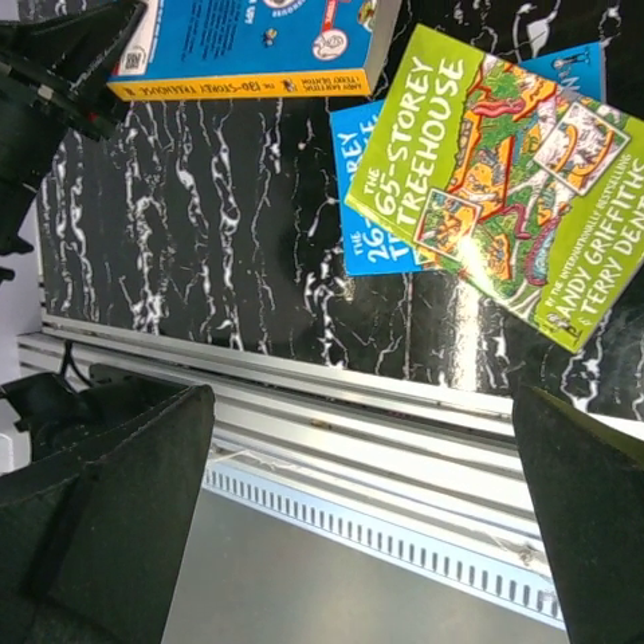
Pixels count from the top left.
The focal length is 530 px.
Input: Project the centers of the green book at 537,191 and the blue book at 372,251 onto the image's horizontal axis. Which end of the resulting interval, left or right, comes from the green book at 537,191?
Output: right
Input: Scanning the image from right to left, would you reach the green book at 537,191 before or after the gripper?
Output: before
